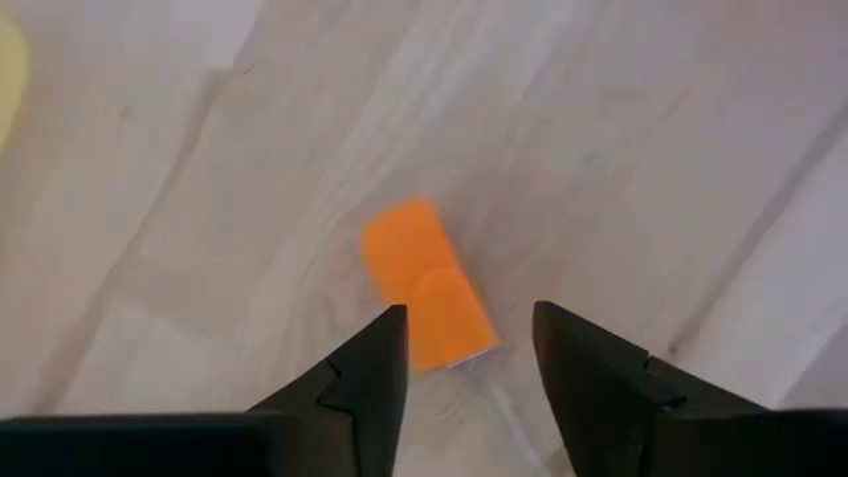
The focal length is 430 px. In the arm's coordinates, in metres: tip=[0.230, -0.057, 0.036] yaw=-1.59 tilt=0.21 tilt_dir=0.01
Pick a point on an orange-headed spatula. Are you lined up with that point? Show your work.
Orange-headed spatula: at (423, 286)
Where the gripper would land: (458, 282)
Gap right in the image ≈ -0.012 m
Gap up in the image ≈ -0.001 m
Image right, in the arm's axes = (cos(yaw), sin(yaw)) = (cos(-1.59), sin(-1.59)) = (-0.019, -1.000)
Image up, in the arm's axes = (-sin(yaw), cos(yaw)) = (1.000, -0.019)
Move = gap right × image right + gap up × image up = -0.012 × (-0.019, -1.000) + (-0.001) × (1.000, -0.019) = (-0.001, 0.012) m
New position = tip + move = (0.230, -0.057) + (-0.001, 0.012) = (0.229, -0.045) m
Distance to move = √((-0.001)² + 0.012²) = 0.012 m
Lined up (within 0.02 m)? 0.012 < 0.02, so yes
